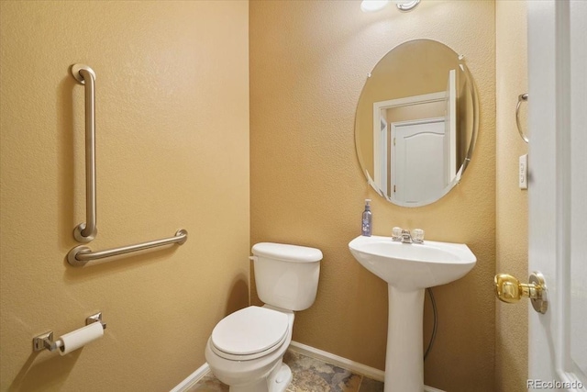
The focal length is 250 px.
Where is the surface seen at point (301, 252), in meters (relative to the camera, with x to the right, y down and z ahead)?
(0.05, 0.34, 1.48)

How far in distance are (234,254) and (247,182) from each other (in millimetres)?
532

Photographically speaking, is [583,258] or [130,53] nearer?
[583,258]

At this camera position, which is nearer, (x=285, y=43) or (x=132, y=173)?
(x=132, y=173)

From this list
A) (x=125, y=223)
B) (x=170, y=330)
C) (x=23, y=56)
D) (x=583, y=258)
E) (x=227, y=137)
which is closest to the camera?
(x=583, y=258)

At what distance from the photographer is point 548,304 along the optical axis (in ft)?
1.42

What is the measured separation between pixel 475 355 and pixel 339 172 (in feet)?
3.91

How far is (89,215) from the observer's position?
94 cm

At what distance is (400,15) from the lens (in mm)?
1378

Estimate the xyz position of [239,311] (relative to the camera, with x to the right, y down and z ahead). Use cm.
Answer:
(-30, 65, 138)

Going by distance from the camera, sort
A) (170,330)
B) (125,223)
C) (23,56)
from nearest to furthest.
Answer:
(23,56)
(125,223)
(170,330)

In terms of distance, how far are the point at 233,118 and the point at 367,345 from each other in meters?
1.69

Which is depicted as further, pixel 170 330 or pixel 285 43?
pixel 285 43

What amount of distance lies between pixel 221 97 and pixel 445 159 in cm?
138

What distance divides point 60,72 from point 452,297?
200 centimetres

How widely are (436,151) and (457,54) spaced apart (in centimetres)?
50

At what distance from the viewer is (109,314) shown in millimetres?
1060

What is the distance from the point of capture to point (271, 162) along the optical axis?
1.78m

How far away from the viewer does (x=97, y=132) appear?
1.01 m

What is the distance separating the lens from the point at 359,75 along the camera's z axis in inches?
58.6

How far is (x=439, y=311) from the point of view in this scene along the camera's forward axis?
1.32m

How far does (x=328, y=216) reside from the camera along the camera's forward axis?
62.5 inches

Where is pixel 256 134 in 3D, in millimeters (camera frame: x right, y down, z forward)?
(-277, -458, 1831)
